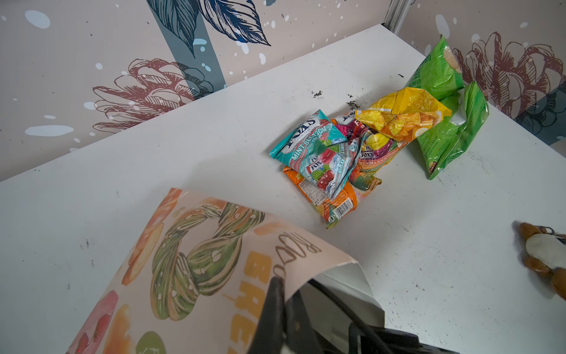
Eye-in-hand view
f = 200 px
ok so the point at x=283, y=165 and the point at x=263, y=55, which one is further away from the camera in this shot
point at x=263, y=55

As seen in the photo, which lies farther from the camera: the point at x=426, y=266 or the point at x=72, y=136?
point at x=72, y=136

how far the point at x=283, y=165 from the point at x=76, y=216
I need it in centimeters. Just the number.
39.8

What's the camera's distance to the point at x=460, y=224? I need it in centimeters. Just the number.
35.1

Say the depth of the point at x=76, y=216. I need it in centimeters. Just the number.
36.9

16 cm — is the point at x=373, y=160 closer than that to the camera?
No

